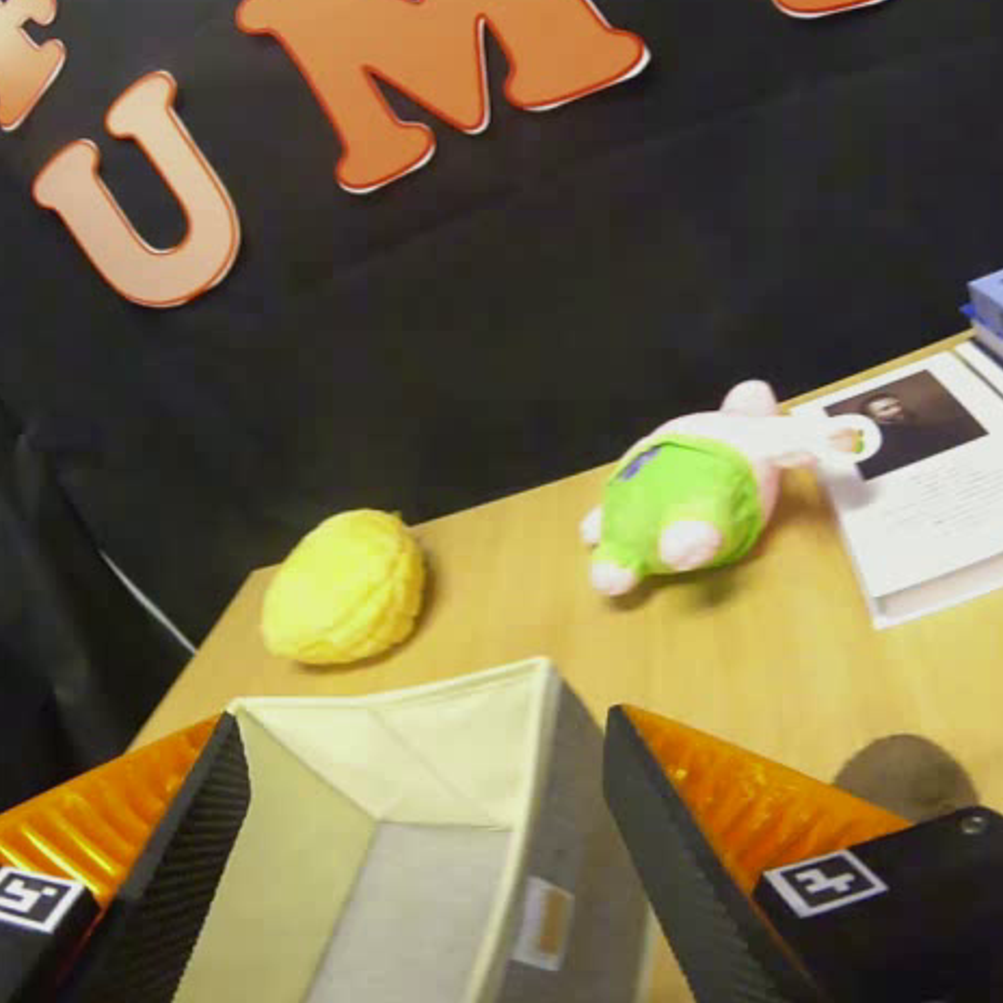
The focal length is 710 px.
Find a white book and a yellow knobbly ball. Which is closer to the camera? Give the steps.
White book: pixel (954, 485), depth ≈ 37.2 cm
Yellow knobbly ball: pixel (346, 591), depth ≈ 57.9 cm
Depths: 37.2 < 57.9
Closer: white book
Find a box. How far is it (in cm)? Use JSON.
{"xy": [424, 921], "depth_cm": 30.5}
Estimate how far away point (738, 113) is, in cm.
58.1
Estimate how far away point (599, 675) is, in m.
0.457
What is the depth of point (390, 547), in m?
0.608
